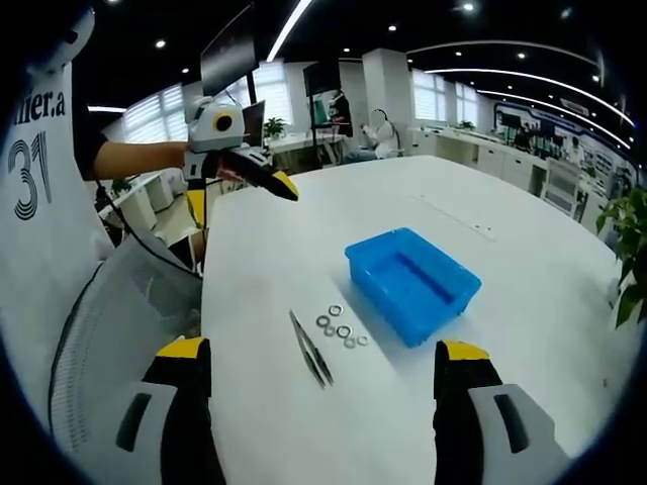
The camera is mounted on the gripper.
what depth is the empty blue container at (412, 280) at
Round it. 12 inches.
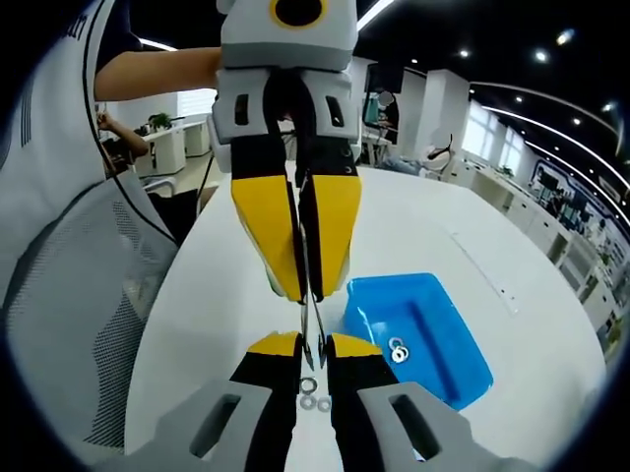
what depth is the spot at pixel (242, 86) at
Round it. 3 inches.
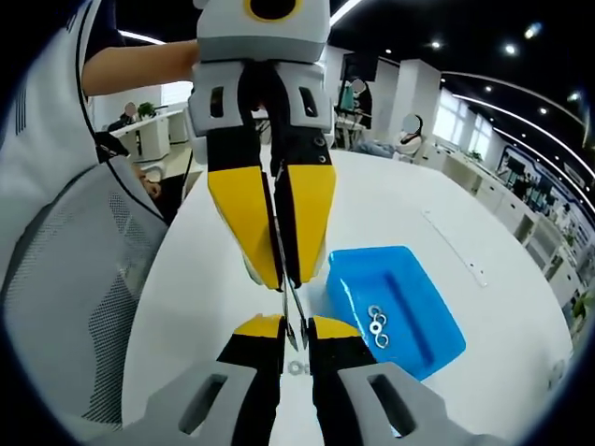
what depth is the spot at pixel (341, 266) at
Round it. 9 inches.
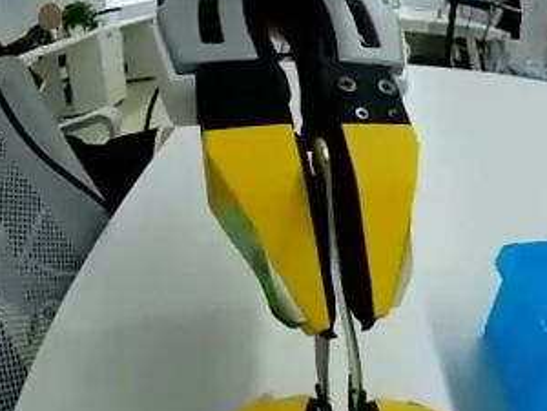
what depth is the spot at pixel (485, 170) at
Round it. 13 inches.
